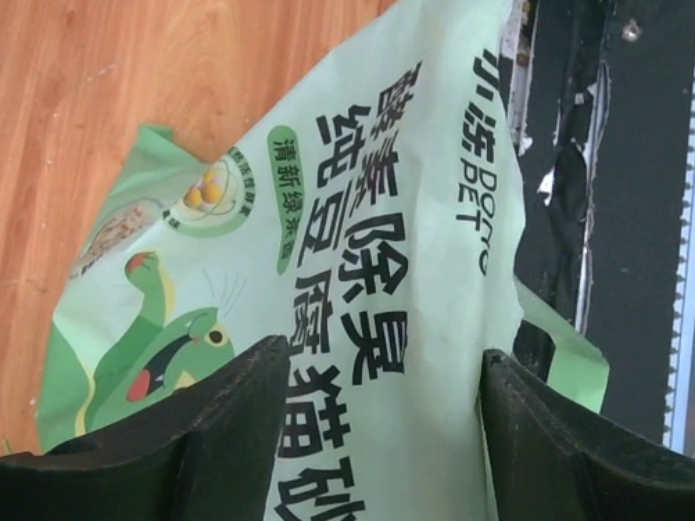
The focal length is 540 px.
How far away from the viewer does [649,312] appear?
0.962 feet

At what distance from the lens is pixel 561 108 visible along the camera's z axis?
318mm

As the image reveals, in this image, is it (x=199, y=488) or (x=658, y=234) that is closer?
(x=199, y=488)

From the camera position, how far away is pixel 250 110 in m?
0.335

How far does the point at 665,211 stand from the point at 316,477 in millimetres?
255

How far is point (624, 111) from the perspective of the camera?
1.022 feet

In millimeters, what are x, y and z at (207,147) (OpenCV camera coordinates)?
(-84, -67, 334)

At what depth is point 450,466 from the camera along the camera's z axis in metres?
0.135

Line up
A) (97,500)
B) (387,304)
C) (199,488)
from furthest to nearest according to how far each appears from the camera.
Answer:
(387,304), (199,488), (97,500)

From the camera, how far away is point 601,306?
0.972 ft

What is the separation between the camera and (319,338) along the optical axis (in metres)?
0.159

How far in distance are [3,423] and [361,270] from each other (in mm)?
277

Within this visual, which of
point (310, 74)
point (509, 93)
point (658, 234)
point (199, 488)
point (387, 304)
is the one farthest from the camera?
point (509, 93)

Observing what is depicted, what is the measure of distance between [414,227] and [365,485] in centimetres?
8.1

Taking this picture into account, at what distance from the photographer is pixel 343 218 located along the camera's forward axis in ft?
0.555

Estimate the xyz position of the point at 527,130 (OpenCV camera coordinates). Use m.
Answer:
(0.107, -0.077, 0.319)

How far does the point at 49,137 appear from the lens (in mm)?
344

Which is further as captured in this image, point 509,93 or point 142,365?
point 509,93

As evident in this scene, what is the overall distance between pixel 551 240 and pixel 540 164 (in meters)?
0.046

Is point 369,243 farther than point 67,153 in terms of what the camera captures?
No

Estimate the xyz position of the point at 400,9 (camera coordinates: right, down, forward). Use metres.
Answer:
(0.018, -0.084, 0.183)

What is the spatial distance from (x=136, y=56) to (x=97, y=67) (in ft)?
0.082

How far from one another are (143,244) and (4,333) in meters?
0.177
